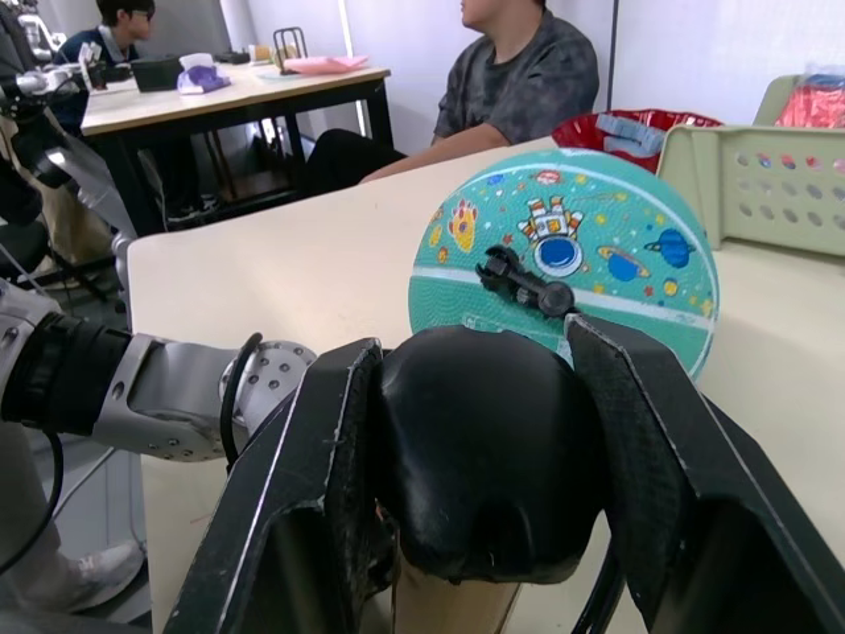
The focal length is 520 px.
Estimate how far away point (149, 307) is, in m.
0.491
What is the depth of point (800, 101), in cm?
55.1
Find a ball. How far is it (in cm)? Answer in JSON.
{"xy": [590, 223], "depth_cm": 23.2}
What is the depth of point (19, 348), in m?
0.241
